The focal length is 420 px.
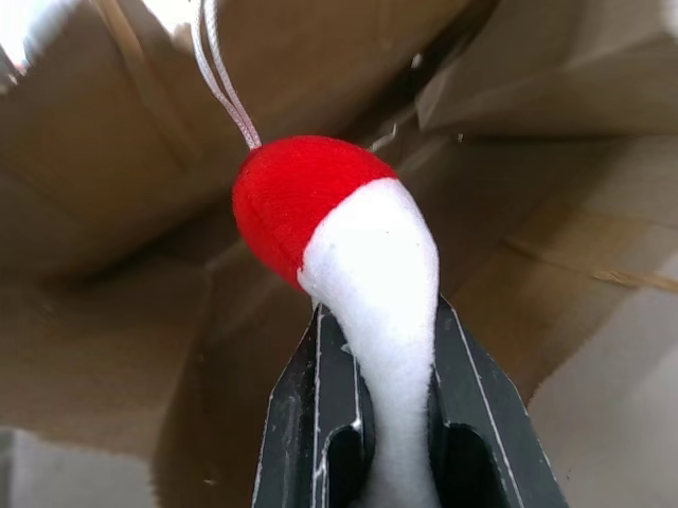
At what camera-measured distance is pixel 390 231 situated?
68 millimetres

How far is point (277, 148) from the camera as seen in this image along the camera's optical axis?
81 mm

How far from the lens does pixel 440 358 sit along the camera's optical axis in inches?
2.55

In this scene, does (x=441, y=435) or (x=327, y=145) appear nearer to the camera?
(x=441, y=435)

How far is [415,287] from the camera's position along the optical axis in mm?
66

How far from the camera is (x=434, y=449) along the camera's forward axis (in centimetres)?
6.1

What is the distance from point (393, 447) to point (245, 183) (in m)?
0.053

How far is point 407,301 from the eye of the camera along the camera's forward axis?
0.065m

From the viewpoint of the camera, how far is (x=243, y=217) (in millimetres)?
81

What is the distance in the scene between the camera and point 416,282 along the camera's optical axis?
0.218ft

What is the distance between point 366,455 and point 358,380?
1.1cm

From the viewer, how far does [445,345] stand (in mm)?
67

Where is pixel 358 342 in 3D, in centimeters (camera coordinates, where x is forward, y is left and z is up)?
(6.6, -0.4, -1.4)

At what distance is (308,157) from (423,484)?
5.7 centimetres

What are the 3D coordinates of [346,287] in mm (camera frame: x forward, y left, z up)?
(67, -2, -5)

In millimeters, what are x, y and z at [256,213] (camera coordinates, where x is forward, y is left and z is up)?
(77, 14, 7)

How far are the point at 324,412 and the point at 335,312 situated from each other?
0.67 inches
